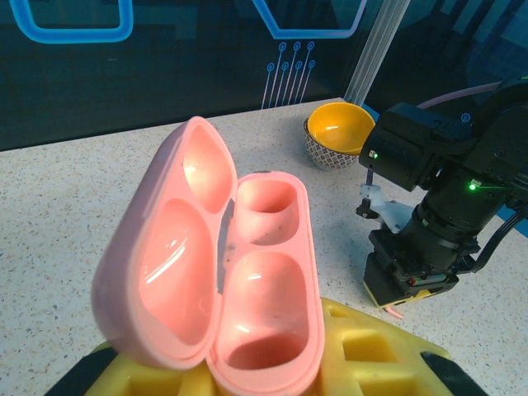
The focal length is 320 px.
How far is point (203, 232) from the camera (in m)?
0.064
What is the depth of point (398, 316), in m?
0.381
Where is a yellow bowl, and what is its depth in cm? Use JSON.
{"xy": [340, 125], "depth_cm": 57.0}
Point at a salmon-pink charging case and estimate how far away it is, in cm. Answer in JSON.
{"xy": [206, 275], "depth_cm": 6.1}
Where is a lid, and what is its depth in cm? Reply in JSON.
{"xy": [157, 297], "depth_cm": 5.0}
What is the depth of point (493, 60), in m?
0.579
